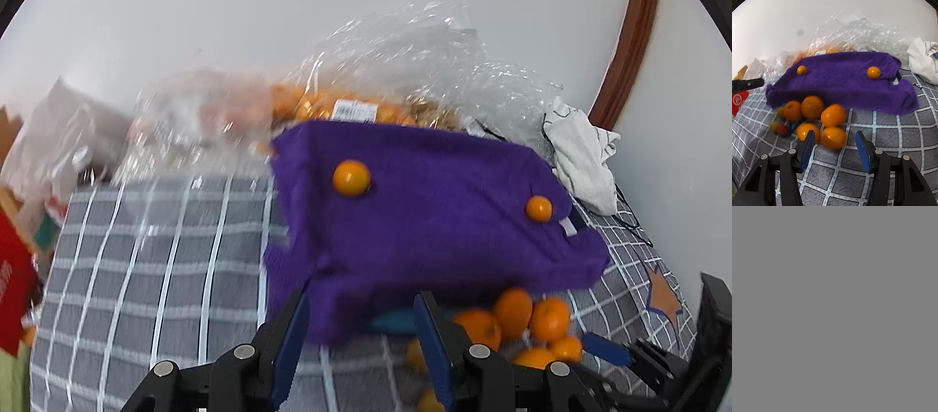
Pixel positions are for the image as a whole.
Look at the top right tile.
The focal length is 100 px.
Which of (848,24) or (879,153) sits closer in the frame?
(879,153)

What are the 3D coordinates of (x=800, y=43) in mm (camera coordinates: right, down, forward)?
(-191, -336, 448)

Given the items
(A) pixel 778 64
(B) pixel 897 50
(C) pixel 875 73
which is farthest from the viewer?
(A) pixel 778 64

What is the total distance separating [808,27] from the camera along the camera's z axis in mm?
374

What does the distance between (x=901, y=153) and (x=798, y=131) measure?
0.519 ft

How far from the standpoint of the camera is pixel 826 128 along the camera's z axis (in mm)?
135

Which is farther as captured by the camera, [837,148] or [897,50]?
[897,50]

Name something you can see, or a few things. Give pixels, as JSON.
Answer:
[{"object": "white cloth", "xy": [926, 62]}, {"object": "red box", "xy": [736, 100]}]

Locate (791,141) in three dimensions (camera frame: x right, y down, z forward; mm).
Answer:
(-76, 66, 150)

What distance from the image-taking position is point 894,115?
0.147 m

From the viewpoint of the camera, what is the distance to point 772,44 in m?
0.462

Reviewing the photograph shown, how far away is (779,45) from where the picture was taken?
1.530ft

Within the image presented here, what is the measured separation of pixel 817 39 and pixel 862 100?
0.390 m

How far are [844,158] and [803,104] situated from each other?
110 millimetres

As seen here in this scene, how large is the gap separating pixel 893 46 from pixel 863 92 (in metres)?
0.324

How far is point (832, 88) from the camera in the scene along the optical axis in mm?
170

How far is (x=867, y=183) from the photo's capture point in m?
0.085

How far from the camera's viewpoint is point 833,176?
0.332 feet
